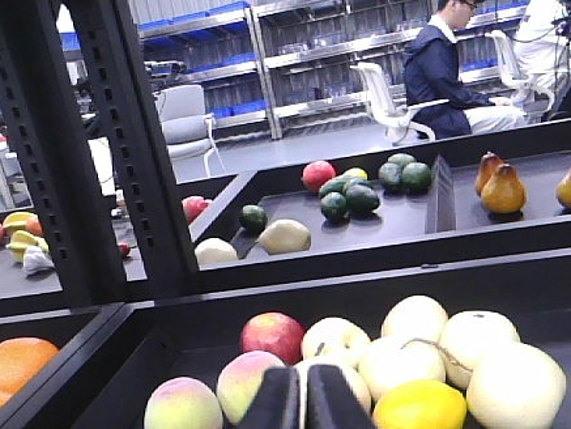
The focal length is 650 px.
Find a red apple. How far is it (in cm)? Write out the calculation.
Pixel: (319, 173)
Edges: (304, 186), (328, 163)
Apparent size = √((328 − 304)² + (186 − 163)²) = 33 px
Real size ≈ 7.8 cm
Distance = focal length × real size ÷ apparent size = 650 × 7.8 ÷ 33 = 153.6 cm
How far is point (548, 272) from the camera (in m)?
0.771
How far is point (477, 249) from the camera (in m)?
0.885
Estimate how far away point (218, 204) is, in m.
1.341
